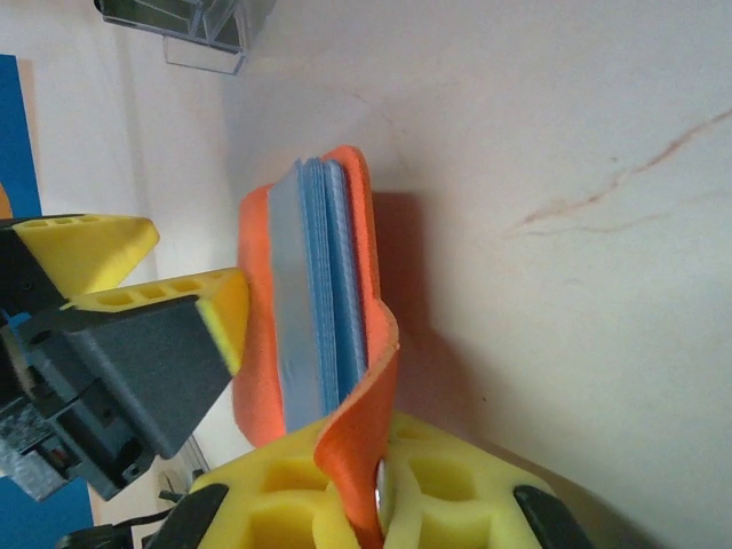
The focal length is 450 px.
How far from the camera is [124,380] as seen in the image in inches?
5.29

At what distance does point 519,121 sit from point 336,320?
5.0cm

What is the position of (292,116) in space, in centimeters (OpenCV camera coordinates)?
(-2.5, -5.5, 15.5)

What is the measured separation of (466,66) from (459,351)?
0.06 meters

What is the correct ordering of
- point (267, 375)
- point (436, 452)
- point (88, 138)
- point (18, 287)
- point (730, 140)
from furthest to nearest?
point (88, 138), point (18, 287), point (267, 375), point (436, 452), point (730, 140)

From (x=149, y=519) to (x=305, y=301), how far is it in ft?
1.32

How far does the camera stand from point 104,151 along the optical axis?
62.1 cm

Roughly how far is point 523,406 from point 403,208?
0.05 m

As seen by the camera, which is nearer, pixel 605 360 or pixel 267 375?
pixel 605 360

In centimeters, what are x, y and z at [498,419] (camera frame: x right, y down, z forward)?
(2.6, 2.8, 8.7)

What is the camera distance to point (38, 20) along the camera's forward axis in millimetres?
579

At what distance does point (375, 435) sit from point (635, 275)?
43 millimetres

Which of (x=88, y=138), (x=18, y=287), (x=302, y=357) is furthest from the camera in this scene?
(x=88, y=138)

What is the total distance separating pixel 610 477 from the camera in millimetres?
68

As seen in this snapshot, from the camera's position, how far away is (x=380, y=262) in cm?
11.7

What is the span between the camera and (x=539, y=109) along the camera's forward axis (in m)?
0.07

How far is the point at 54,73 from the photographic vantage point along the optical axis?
58.9 centimetres

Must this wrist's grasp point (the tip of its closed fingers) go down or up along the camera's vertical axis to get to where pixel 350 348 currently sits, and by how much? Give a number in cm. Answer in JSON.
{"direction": "up", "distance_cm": 1.9}

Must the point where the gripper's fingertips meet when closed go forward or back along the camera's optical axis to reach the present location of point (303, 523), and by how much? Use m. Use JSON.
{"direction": "back", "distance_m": 0.035}

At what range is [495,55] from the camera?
3.00 inches

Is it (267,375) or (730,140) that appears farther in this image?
(267,375)

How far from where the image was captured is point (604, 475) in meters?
0.07

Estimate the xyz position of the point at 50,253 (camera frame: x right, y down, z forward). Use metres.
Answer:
(-0.152, -0.010, 0.216)

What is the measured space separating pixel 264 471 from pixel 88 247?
8.18 inches

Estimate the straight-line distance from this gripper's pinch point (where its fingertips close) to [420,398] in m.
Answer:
0.02

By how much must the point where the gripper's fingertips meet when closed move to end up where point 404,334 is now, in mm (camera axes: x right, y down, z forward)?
(9, -19, 18)
